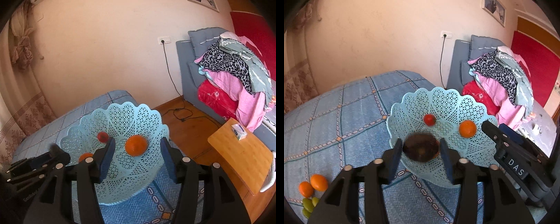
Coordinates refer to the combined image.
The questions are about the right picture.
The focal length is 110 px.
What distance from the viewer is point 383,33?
725 millimetres

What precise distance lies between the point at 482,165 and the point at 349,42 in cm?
113.2

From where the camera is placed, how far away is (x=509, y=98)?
0.766 meters

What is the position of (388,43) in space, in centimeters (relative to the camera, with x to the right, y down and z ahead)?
(-30.8, -67.7, 82.3)

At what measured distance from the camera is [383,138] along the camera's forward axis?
20.2 cm

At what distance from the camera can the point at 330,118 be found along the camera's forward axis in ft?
0.724

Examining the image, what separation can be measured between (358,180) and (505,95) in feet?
3.948

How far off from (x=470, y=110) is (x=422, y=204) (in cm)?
22.1

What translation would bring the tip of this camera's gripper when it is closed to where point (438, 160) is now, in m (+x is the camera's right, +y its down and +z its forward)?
(0.030, 0.047, 0.041)

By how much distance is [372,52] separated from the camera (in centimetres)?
80.4

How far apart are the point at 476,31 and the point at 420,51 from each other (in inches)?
41.41

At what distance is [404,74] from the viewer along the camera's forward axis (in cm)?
41.3

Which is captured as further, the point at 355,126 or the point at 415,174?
the point at 355,126

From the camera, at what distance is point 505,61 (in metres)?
0.831

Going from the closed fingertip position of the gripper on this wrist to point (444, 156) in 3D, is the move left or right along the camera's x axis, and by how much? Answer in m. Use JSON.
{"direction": "right", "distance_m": 0.022}

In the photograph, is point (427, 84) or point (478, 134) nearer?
point (478, 134)

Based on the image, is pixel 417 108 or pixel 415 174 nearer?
pixel 415 174

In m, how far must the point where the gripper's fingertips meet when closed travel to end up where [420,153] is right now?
0.026

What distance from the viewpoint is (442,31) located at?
3.158ft

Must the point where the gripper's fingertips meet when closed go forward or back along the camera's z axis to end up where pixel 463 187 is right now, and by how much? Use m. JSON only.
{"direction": "back", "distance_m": 0.081}

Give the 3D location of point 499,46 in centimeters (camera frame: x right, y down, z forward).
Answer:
(138.3, -119.4, 118.8)

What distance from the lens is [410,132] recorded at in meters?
0.204

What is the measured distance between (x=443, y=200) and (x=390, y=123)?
15.3 centimetres

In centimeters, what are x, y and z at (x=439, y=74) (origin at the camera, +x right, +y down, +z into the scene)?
(24.9, -55.2, 138.8)

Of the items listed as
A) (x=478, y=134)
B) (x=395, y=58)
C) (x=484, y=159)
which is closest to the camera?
(x=484, y=159)

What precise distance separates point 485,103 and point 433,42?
93.6 centimetres

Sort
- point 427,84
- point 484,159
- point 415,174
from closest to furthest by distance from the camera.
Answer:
point 415,174
point 484,159
point 427,84
